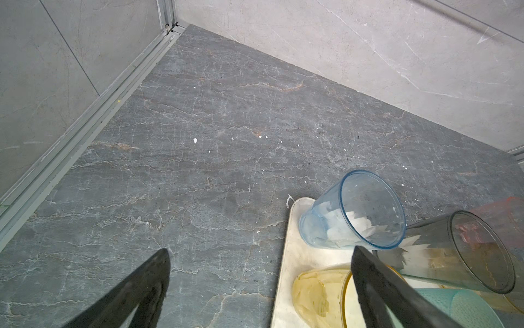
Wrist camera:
the tall translucent blue tumbler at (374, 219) L/R of the jaws = Right.
the tall translucent blue tumbler camera distance = 244 mm.
